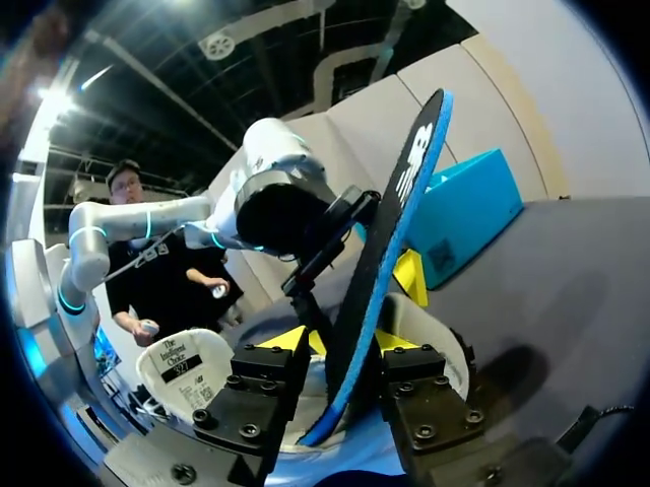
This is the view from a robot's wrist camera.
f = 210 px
Prompt: Which one's nearer, the surface at (198, 241) or the surface at (352, 369)?
Response: The surface at (352, 369)

Prompt: Range to the surface at (291, 170)? Report lengths in centimeters. A rough figure will do.
Response: About 23 cm

Prompt: Where along the depth axis is the surface at (313, 389), counting from the camera? Report lengths in centimeters. A rough figure will do.
Response: About 14 cm

Prompt: Distance of the surface at (291, 170) relative to the surface at (410, 272)? Report lengths in centimeters. A rough figure will do.
Response: About 17 cm

